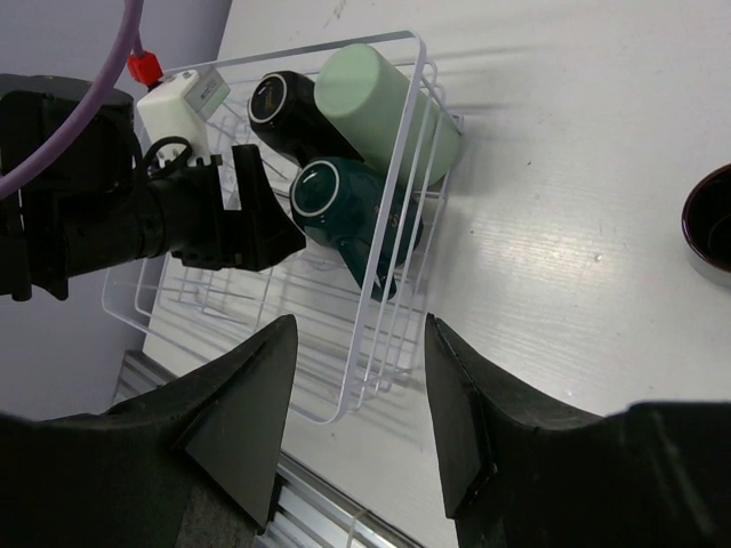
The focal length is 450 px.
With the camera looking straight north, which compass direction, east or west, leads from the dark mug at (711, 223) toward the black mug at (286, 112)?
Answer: west
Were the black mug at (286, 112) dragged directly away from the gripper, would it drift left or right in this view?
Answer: left
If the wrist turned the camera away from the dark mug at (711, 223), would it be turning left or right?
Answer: left
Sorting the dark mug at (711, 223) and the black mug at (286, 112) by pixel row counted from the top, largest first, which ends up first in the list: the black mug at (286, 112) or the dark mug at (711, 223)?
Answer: the dark mug
